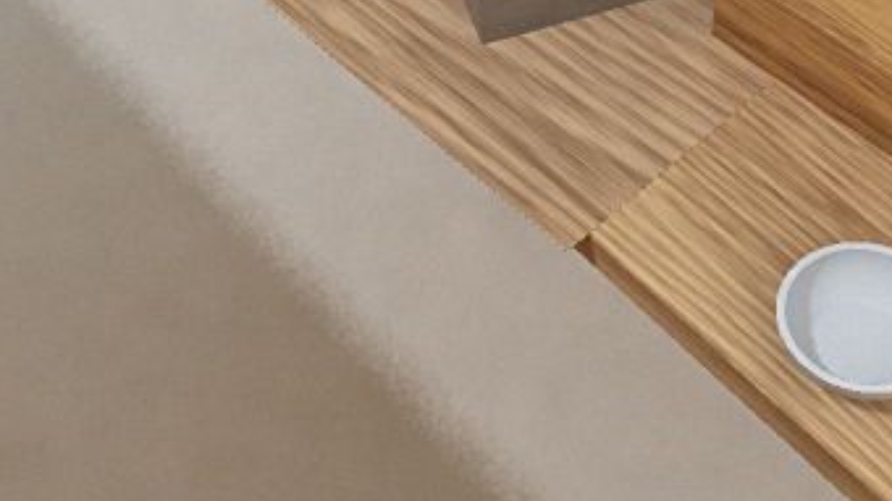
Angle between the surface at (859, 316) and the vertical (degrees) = 88
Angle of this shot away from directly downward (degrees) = 34
